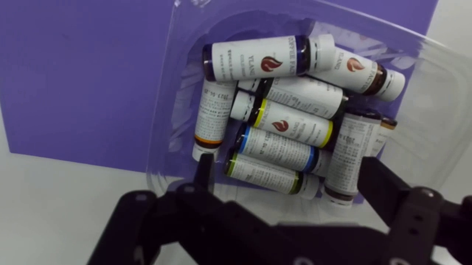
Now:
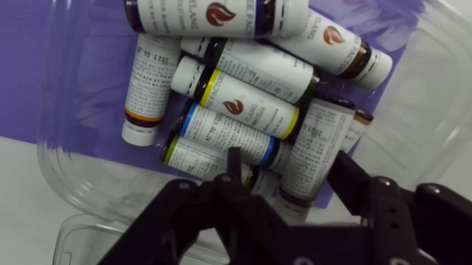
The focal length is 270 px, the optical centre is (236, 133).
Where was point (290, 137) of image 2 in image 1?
[328, 145]
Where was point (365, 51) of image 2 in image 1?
[381, 73]
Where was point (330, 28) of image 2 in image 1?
[352, 59]
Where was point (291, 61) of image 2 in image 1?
[324, 87]
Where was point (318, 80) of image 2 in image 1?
[347, 99]
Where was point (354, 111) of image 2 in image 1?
[380, 120]
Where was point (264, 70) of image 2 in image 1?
[304, 96]
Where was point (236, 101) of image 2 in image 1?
[282, 121]
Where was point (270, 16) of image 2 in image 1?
[307, 59]
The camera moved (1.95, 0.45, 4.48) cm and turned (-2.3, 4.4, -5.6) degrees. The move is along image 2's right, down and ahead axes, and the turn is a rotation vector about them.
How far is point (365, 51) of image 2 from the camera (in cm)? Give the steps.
Same point in image 1: (381, 73)
Lens distortion: small
Corrected for the turn = (381, 73) rotated by (2.3, -4.4, 5.6) degrees = (362, 77)
Shift in y = 77 − 51 = 26 px
Pixels from centre = 77 − 133 = -56 px
Depth = (focal length × move down − pixels from centre × move ahead) / shift = (270 × 0.45 − (-56) × 4.48) / 26 = (121.5 − (-250.88)) / 26 = 372.38 / 26 = 14.3 cm
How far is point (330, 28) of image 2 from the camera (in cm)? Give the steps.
Same point in image 1: (352, 59)
Lens distortion: small
Corrected for the turn = (352, 59) rotated by (2.3, -4.4, 5.6) degrees = (336, 60)
Shift in y = 60 − 28 = 32 px
Pixels from centre = 60 − 133 = -73 px
Depth = (focal length × move down − pixels from centre × move ahead) / shift = (270 × 0.45 − (-73) × 4.48) / 32 = (121.5 − (-327.04)) / 32 = 448.54 / 32 = 14.0 cm
